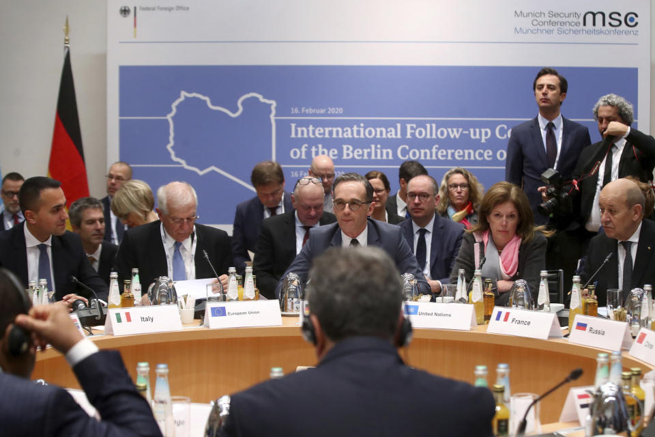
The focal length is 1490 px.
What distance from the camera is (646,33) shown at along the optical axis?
12.0m

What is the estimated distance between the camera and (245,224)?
10.8m

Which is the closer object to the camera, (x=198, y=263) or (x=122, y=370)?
(x=122, y=370)

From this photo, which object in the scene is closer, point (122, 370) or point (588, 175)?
point (122, 370)

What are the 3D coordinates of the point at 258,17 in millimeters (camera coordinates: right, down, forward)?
(-567, -1645, 12156)

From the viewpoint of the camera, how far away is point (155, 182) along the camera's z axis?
40.2ft

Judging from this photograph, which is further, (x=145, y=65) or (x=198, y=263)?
(x=145, y=65)

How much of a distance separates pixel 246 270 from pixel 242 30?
5.47m

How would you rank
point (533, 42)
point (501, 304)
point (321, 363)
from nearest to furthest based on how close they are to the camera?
point (321, 363) → point (501, 304) → point (533, 42)

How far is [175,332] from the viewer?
250 inches

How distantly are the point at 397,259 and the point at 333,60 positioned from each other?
14.8ft

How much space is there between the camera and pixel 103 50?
13156 mm

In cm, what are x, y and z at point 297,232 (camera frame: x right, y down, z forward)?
(-19, 9, 957)

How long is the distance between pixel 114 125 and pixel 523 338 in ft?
22.3

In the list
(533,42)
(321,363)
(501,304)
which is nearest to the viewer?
(321,363)

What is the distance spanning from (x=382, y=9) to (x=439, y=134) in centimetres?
114

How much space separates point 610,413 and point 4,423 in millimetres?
1780

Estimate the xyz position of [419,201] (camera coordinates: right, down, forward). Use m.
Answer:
(0.60, -0.11, 9.68)

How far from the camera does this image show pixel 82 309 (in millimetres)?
6879

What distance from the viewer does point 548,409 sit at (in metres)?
5.75

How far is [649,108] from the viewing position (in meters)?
12.1

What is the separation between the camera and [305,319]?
2.94 meters

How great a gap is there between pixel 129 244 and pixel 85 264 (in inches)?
11.1
